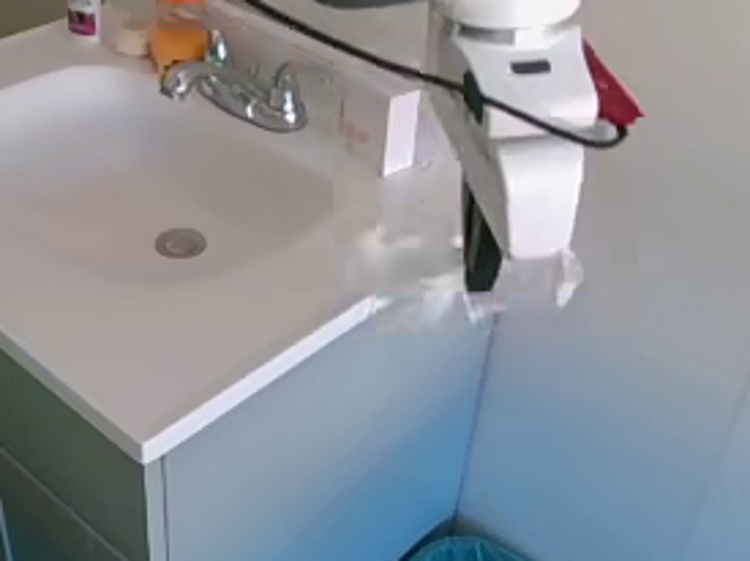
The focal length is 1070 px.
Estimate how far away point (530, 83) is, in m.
0.59
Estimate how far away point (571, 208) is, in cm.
60.3
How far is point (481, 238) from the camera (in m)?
0.71
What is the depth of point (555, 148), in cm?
59.1
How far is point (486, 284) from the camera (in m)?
0.75
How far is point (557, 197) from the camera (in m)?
0.60
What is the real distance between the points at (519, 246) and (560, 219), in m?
0.03
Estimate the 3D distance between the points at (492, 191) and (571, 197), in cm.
5.0
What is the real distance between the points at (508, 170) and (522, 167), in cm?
0.8
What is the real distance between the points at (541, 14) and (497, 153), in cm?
8.1
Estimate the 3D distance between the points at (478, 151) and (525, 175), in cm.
6.9
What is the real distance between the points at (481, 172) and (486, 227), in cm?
6.2
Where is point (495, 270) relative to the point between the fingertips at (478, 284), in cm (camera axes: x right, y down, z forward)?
0.8, -1.0, -2.0
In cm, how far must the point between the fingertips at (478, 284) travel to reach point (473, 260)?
3.7
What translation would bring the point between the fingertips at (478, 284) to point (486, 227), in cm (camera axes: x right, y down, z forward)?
-0.4, -3.9, -5.3
